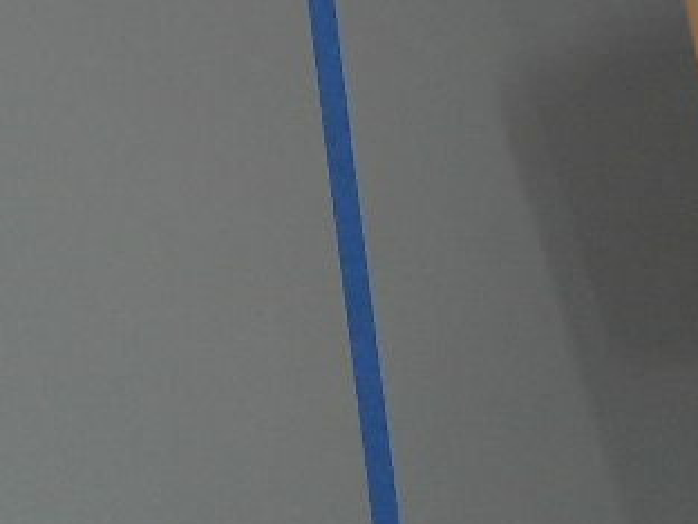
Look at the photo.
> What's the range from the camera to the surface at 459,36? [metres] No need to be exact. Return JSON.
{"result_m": 0.40}
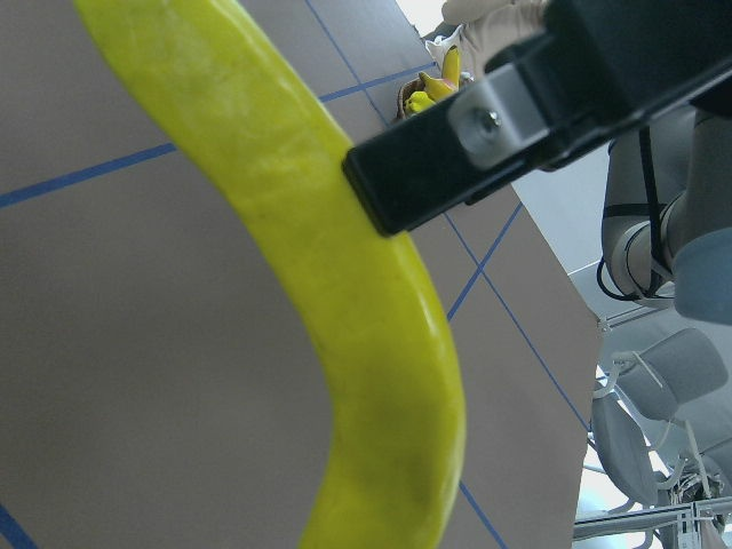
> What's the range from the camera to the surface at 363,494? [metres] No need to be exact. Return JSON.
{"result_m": 0.14}
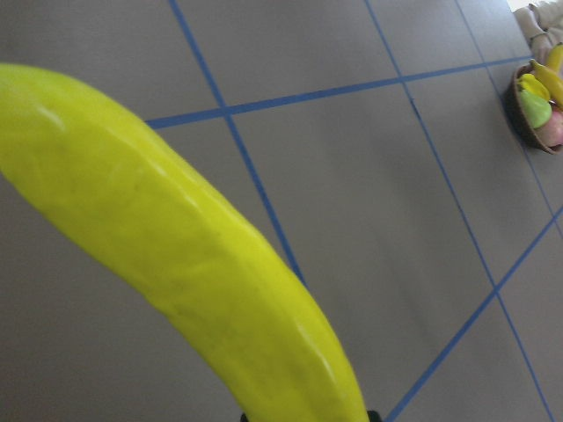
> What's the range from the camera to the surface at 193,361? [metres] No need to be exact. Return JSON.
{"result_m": 0.35}
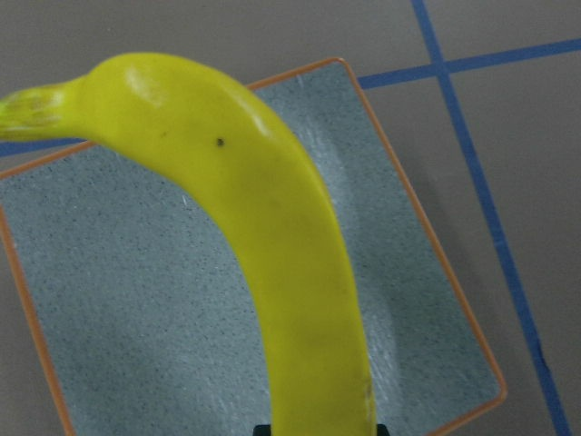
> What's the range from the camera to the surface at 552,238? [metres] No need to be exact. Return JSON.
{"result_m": 0.28}
